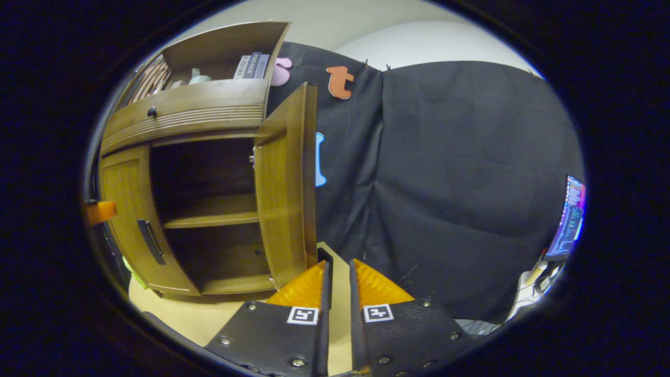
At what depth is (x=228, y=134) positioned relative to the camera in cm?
24.1

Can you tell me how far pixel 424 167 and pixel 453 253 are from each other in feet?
1.45

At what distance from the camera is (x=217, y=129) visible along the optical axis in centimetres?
22.4

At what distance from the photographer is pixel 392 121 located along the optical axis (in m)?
0.76

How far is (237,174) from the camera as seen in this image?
54.0 cm

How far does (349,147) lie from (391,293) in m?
0.72

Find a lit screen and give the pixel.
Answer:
(571, 214)

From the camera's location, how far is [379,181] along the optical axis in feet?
2.65

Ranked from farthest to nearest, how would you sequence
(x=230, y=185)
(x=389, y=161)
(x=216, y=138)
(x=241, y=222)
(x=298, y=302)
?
(x=389, y=161) → (x=230, y=185) → (x=241, y=222) → (x=216, y=138) → (x=298, y=302)

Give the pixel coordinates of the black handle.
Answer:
(324, 255)

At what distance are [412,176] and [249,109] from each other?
0.67m

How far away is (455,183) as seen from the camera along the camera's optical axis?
1.818ft

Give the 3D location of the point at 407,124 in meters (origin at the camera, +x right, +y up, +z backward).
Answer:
(0.345, 0.371, -0.705)

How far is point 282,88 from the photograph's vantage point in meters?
0.57

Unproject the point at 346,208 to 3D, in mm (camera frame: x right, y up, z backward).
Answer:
(50, -84, -788)

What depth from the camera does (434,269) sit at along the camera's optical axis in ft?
1.95

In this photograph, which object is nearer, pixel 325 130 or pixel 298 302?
pixel 298 302

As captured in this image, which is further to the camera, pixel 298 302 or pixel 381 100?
pixel 381 100

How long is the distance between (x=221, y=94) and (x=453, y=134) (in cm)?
78.9
